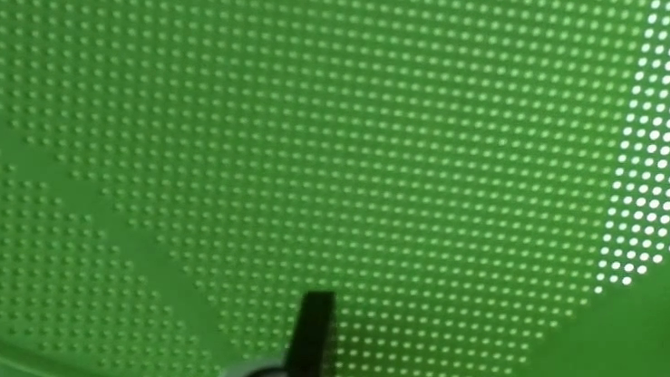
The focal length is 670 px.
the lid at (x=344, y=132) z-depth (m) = 0.162
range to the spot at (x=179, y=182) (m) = 0.165
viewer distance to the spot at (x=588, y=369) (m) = 0.168
